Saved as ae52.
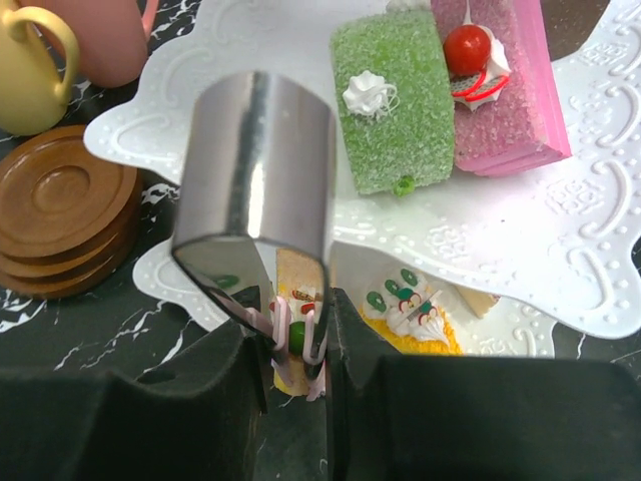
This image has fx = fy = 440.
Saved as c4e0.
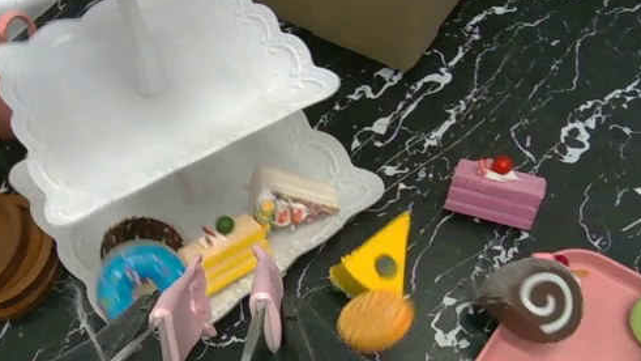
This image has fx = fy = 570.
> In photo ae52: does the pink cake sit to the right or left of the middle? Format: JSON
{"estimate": "right"}
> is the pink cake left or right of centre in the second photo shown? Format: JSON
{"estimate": "right"}
